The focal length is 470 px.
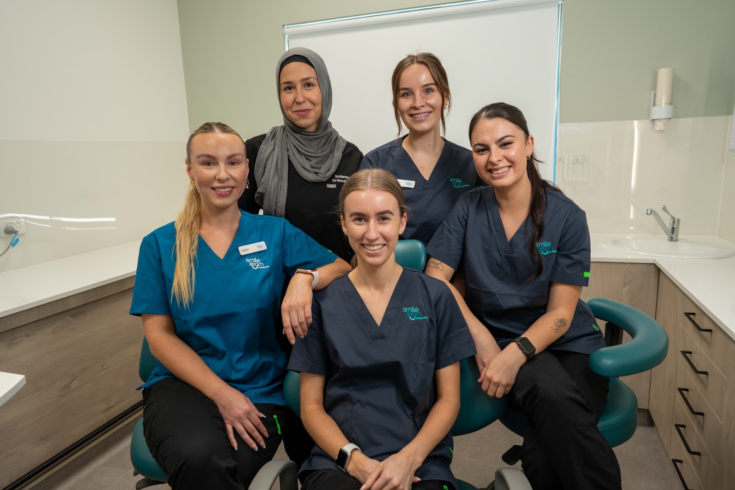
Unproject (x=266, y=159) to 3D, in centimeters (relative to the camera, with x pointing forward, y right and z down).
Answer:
(183, -39, -33)

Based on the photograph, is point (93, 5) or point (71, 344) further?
point (93, 5)

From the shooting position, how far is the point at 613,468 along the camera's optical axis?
3.83 feet

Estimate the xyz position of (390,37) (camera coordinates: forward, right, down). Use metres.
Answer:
(2.97, 0.14, -1.30)

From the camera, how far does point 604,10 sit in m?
2.54

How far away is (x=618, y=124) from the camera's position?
260 cm

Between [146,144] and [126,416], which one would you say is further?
[146,144]

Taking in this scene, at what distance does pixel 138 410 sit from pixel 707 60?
11.4 ft

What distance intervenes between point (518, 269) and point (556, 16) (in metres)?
1.88

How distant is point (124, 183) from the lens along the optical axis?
9.32ft

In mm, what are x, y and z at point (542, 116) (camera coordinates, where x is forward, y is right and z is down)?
(2764, 1022, -751)

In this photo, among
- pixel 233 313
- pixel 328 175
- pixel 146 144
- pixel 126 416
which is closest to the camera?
pixel 233 313

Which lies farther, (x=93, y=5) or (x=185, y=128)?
(x=185, y=128)

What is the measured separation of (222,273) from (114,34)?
2167mm

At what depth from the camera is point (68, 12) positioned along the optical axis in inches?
99.0

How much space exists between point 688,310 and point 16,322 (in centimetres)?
257

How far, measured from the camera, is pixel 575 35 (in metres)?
2.61

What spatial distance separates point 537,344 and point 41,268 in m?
2.32

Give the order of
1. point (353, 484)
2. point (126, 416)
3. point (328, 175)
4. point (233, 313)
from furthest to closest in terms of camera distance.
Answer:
point (126, 416) → point (328, 175) → point (233, 313) → point (353, 484)

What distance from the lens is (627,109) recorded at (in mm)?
2580

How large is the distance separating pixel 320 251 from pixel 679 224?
6.97 feet

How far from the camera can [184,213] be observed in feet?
4.87

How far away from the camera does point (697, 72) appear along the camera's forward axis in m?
2.44
